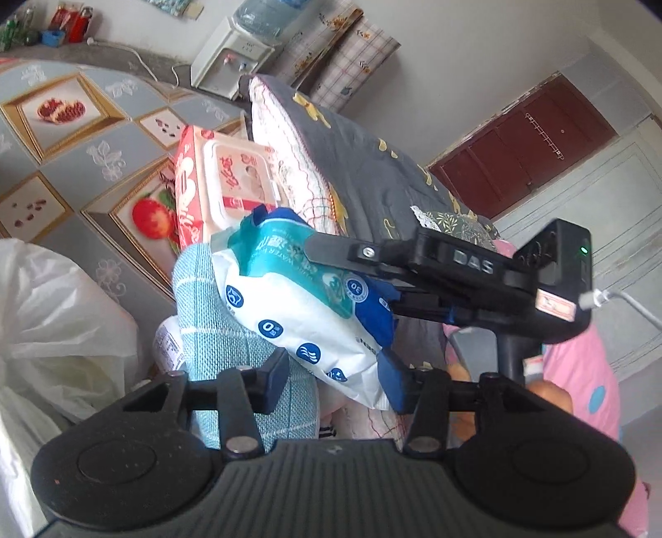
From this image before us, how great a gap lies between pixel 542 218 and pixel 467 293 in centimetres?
249.0

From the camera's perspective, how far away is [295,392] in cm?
16.9

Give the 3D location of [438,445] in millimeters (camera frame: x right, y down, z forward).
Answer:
(23, 36, 61)

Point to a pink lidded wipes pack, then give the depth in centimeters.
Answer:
(240, 182), 27.0 centimeters

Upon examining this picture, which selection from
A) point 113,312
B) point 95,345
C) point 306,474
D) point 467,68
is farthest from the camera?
point 467,68

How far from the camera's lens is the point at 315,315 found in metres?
0.16

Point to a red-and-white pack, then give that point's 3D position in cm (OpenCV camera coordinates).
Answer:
(186, 186), at (-13.0, -8.6, 24.2)

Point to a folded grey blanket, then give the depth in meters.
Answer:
(351, 166), 0.468 meters

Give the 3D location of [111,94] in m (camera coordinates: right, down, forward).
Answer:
(-0.278, -0.237, 0.256)

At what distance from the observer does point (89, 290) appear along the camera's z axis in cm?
13.0

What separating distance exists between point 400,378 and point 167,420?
7.6 centimetres

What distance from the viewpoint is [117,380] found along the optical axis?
0.13 meters

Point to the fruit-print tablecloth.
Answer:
(82,145)

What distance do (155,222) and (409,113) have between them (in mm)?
2248

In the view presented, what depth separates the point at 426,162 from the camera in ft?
8.61

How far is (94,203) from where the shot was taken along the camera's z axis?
20.5 cm

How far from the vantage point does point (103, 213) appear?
20.9cm

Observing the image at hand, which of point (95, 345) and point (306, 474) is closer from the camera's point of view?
point (306, 474)

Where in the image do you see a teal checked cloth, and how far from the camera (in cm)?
[202,298], 15.2 cm

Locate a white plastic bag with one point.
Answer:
[53, 315]

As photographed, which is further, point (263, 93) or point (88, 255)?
point (263, 93)

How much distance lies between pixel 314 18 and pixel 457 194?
1911 mm

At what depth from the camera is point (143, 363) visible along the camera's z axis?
18.1 centimetres
